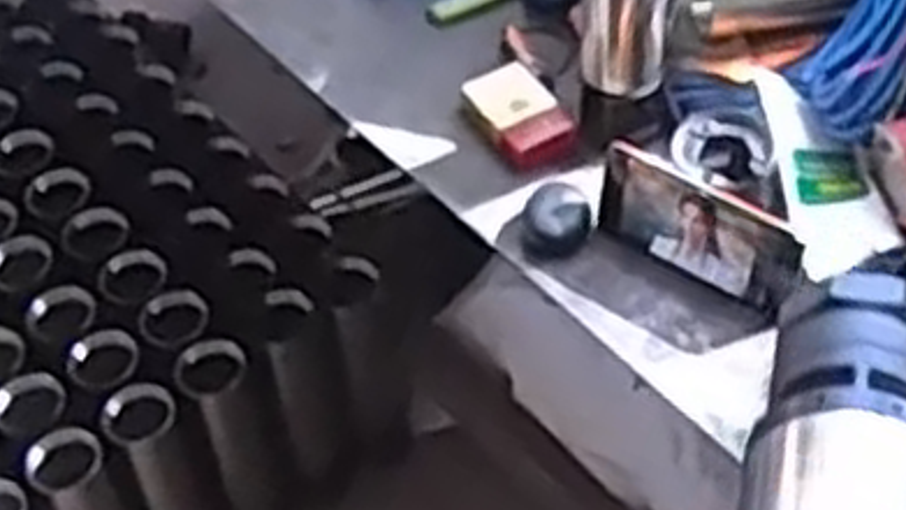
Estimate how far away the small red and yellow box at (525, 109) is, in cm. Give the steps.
Edges: (482, 74), (556, 161)
Real size ≈ 9.1 cm
Apparent size = √((556 - 482)² + (161 - 74)²) = 114 px
Focal length ≈ 1600 px
Depth = focal length · real size / apparent size = 1600 · 9.1 / 114 = 127.7 cm
